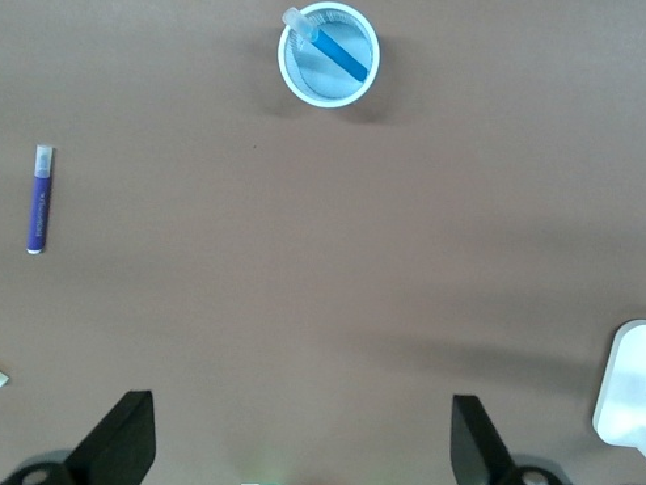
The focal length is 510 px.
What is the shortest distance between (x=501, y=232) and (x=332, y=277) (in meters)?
0.20

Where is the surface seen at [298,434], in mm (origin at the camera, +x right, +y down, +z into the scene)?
(-32, 252, 676)

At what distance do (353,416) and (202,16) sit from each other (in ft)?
1.67

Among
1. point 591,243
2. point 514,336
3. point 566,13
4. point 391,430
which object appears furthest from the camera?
point 391,430

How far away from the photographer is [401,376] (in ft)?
2.10

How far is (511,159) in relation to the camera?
0.55 meters

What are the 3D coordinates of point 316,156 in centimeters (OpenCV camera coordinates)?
(-0.7, -9.7, 56.8)

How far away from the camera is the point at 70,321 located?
0.65m

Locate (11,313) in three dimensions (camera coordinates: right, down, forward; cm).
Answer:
(-39.4, 9.0, 65.6)

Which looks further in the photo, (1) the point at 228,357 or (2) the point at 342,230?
(1) the point at 228,357

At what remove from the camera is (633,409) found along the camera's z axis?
23.77 inches

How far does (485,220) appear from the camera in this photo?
0.57 metres

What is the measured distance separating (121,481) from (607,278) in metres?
0.59

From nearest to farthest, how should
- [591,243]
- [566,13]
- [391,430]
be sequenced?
[566,13], [591,243], [391,430]

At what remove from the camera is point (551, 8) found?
0.50 metres

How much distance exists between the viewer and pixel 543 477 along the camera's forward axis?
10.4 cm

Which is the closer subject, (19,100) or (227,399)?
(19,100)

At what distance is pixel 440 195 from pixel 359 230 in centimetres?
10.0

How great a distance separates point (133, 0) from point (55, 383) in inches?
19.24

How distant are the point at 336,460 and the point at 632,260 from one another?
448 mm

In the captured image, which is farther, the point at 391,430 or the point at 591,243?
the point at 391,430

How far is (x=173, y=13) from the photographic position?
0.54 m

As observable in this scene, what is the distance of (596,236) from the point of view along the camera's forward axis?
569 millimetres
